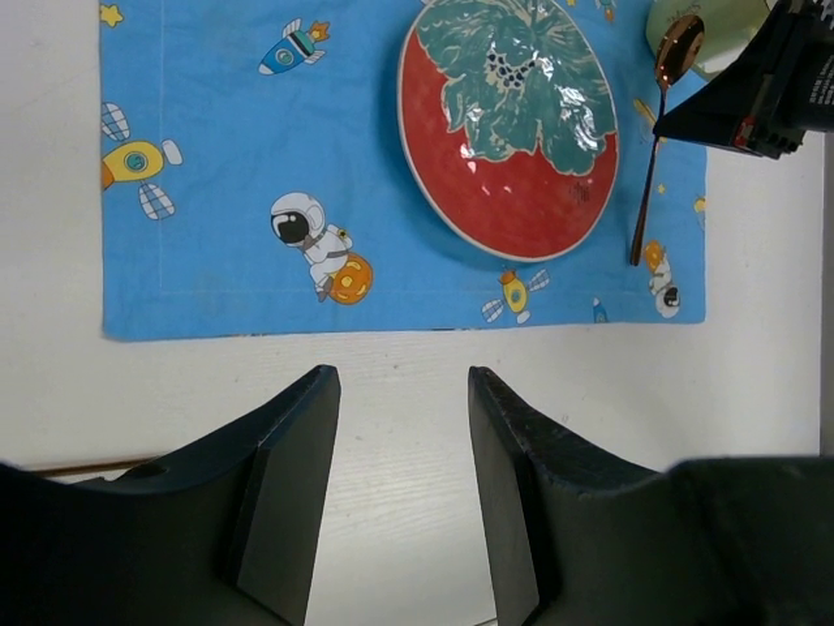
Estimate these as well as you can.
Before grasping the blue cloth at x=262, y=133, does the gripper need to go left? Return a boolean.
true
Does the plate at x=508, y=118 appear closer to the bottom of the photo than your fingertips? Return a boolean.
false
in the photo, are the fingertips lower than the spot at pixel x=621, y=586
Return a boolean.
false
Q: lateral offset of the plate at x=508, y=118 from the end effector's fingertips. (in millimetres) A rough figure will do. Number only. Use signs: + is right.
+77
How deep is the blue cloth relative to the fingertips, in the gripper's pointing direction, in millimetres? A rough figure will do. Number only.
211
